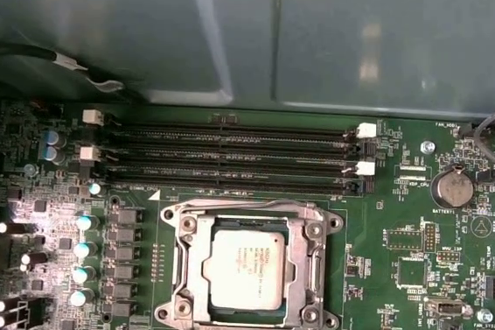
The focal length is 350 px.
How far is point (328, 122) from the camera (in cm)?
19.8
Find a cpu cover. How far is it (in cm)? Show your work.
Location: (192, 274)
Edges: (174, 264), (324, 272)
Apparent size = sqrt((324 - 174)^2 + (272 - 264)^2) = 150 px
Real size: about 8.3 cm
Distance from the camera = focal length * real size / apparent size = 350 * 8.3 / 150 = 19.4 cm
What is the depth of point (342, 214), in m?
0.197
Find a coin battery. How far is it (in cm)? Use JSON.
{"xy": [452, 187], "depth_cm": 19.2}
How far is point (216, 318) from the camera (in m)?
0.191
